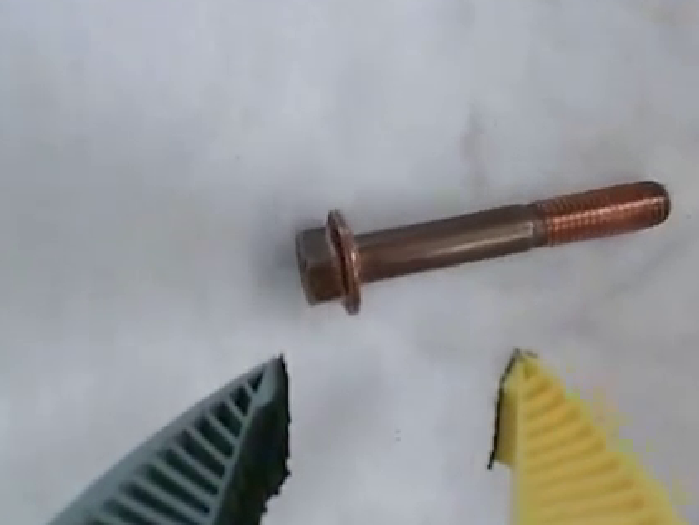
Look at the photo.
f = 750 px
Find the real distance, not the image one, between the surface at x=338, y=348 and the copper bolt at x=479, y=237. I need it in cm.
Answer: 3.8
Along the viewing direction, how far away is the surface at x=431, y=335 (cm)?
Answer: 16.0
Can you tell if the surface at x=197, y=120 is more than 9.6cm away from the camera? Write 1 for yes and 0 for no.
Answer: 1
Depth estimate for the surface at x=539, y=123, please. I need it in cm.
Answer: 15.6
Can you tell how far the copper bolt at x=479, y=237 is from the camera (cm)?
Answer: 14.9
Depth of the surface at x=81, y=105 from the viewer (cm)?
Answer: 14.7
